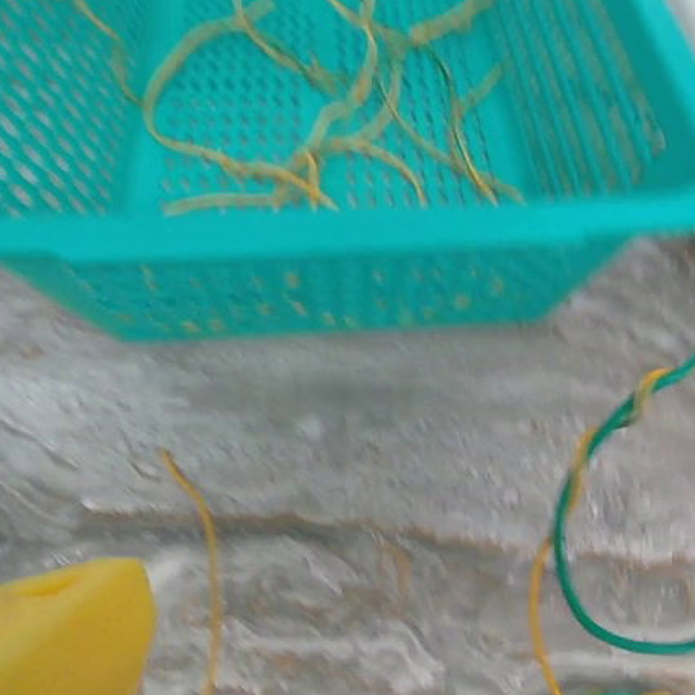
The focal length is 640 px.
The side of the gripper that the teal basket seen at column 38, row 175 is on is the left.
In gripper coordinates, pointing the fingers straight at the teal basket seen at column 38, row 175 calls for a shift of 15.1 cm to the left and 3.0 cm up.
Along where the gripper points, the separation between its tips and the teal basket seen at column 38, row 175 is 17.3 cm.
